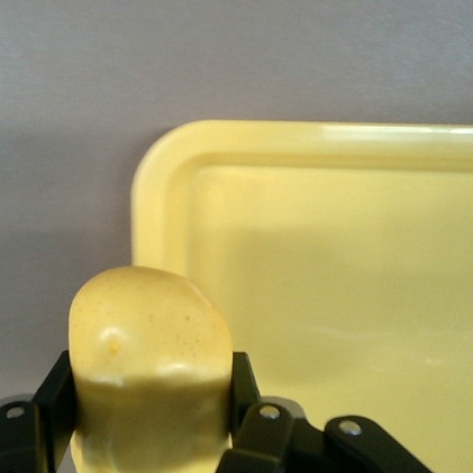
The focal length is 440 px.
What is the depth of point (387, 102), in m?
0.208
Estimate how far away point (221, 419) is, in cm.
13.6
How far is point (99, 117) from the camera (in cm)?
22.4
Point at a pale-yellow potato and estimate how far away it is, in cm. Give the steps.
Location: (149, 344)
Edges: (74, 379), (229, 379)
Size in pixels = 229 - 74 = 155 px
Real size ≈ 4.8 cm
Distance = focal length * real size / size in pixels = 440 * 4.8 / 155 = 13.6 cm
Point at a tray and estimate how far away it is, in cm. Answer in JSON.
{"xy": [364, 254], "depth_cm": 22.9}
